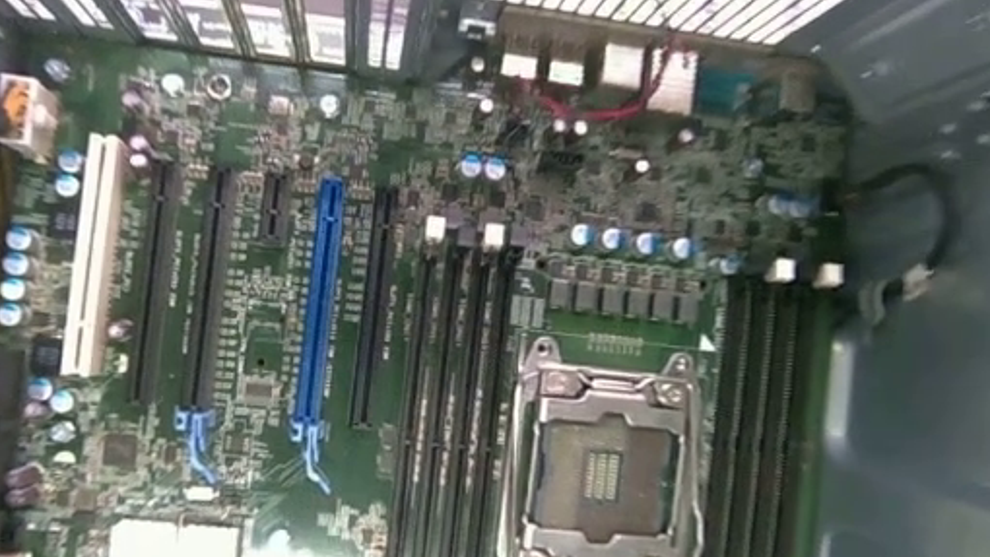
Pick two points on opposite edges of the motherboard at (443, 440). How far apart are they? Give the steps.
Actual size ≈ 30.4 cm
Edges: (28, 405), (815, 472)
Size in the image = √((815 − 28)² + (472 − 405)²) = 790 px
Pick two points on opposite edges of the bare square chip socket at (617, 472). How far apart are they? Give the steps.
Actual size ≈ 7.8 cm
Edges: (505, 461), (696, 480)
Size in the image = √((696 − 505)² + (480 − 461)²) = 192 px
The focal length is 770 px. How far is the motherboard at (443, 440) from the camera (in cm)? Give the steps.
Depth = focal length × actual size / size in the image = 770 × 30.4 / 790 = 29.6 cm
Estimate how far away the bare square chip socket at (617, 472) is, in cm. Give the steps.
Depth = focal length × actual size / size in the image = 770 × 7.8 / 192 = 31.3 cm
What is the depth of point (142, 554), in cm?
27.7
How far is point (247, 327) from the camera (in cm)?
28.6
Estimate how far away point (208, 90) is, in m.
0.287
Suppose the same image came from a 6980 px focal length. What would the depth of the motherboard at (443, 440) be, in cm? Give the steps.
Depth = focal length × actual size / size in the image = 6980 × 30.4 / 790 = 268.6 cm
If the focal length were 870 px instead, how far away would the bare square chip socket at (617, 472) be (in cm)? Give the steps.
Depth = focal length × actual size / size in the image = 870 × 7.8 / 192 = 35.3 cm
